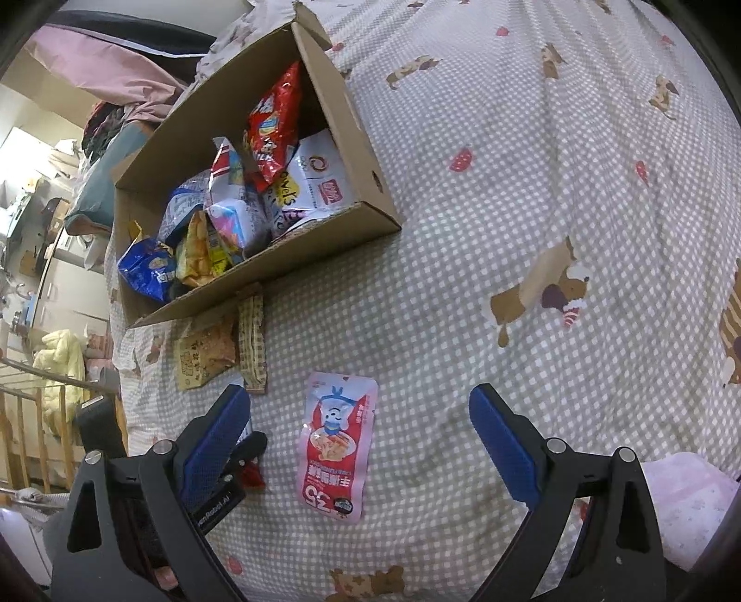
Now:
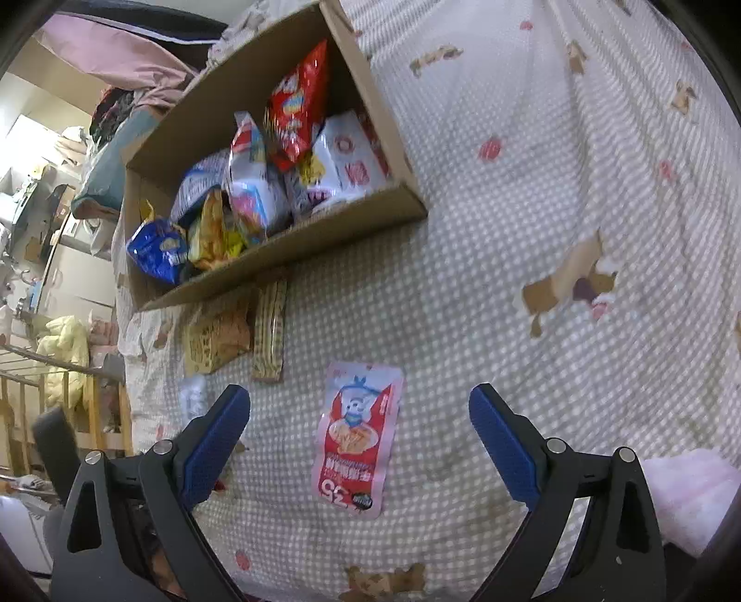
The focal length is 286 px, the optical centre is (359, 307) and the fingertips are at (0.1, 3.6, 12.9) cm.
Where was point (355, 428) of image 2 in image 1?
[333, 436]
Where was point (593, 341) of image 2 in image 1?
[565, 348]
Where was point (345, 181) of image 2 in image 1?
[319, 199]
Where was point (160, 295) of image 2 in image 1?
[150, 312]
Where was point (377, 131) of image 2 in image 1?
[340, 153]
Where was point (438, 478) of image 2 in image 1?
[414, 483]
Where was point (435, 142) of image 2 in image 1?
[408, 155]
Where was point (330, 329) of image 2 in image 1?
[309, 342]
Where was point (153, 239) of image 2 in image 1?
[142, 258]
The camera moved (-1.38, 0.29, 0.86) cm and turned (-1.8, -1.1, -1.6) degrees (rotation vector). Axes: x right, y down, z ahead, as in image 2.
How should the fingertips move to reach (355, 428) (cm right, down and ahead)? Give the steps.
Match in image 1: (333, 436)
Lens distortion: small
Corrected for the turn = (333, 436) rotated by (1.8, 1.1, 1.6) degrees = (335, 424)
Parallax in x = 335 − 355 = -20 px
Pixels from centre = 335 − 359 = -24 px
Depth = (focal length × move right − pixels from centre × move ahead) / parallax = (286 × (-1.38) − (-24) × 0.86) / (-20) = (-394.68 − (-20.64)) / (-20) = -374.04 / (-20) = 18.7 cm
Right of the camera ≈ -0.3 cm
Down from the camera ≈ 8.4 cm
From the fingertips = (right, down, depth) − fingertips = (-0.3, 8.4, 18.7) − (0.1, 3.6, 12.9) = (-0.4, 4.8, 5.8) cm
Between the fingers? no
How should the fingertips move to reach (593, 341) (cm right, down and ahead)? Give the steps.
Match in image 1: (565, 348)
Lens distortion: too large to triangulate
Depth by eye ≈ 12.0 cm
Right of the camera ≈ 13.3 cm
Down from the camera ≈ 1.9 cm
From the fingertips = (right, down, depth) − fingertips = (13.3, 1.9, 12.0) − (0.1, 3.6, 12.9) = (13.2, -1.7, -0.9) cm
Between the fingers? no
